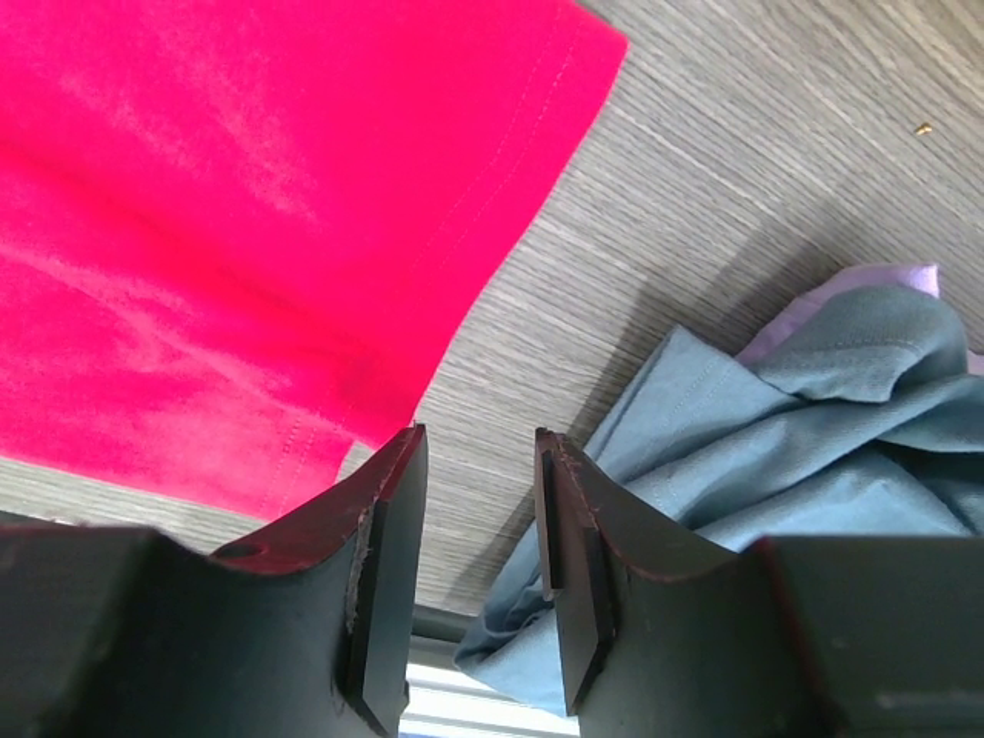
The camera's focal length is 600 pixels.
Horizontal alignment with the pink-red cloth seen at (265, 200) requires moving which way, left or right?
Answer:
Left, I think.
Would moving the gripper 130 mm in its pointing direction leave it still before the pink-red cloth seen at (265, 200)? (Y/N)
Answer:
N
